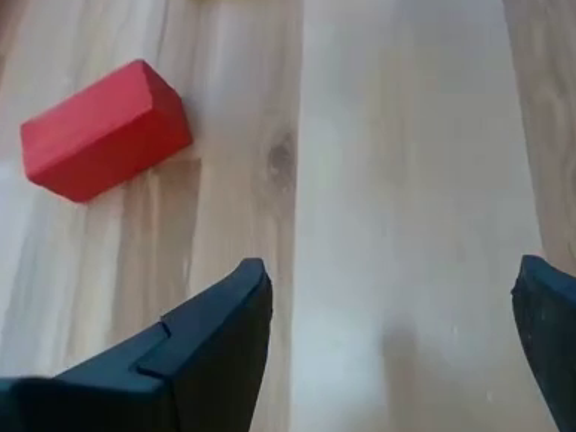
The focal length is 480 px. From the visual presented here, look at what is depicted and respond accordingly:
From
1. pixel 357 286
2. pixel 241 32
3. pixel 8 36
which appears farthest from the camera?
pixel 8 36

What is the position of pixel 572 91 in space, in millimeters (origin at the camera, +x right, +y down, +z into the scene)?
(105, -46, 164)

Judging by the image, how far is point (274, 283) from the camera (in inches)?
7.21

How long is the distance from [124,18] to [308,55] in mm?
115

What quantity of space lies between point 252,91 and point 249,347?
152 millimetres

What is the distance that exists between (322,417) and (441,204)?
3.30 inches

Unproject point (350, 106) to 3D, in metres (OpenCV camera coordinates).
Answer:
(0.026, -0.045, 0.197)

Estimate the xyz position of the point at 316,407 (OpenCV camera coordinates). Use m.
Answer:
(0.010, 0.064, 0.163)

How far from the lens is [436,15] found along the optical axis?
19.6cm

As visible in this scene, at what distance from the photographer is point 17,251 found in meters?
0.236

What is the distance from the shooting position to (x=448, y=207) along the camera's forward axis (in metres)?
0.168

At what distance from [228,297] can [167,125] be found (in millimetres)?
138

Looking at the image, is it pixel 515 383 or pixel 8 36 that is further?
pixel 8 36

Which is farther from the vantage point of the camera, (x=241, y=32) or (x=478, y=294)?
(x=241, y=32)

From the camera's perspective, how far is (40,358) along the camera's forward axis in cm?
21.1

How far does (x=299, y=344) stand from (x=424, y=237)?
58mm

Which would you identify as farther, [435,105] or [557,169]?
[435,105]

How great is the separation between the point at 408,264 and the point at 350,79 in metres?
0.084

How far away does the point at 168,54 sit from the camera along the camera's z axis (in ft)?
0.804

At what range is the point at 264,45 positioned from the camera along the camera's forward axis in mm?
225

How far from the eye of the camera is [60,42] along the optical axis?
0.278 m

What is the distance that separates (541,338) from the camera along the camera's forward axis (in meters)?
0.088

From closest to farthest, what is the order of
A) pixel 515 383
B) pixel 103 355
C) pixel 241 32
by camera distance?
pixel 103 355 → pixel 515 383 → pixel 241 32
